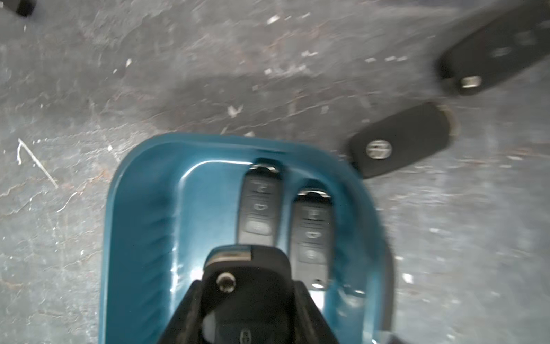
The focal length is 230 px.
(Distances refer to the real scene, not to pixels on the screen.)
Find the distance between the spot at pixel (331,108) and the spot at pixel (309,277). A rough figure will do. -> approximately 0.12 m
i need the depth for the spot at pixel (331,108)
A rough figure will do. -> approximately 0.18 m
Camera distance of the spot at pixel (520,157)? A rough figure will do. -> approximately 0.17 m
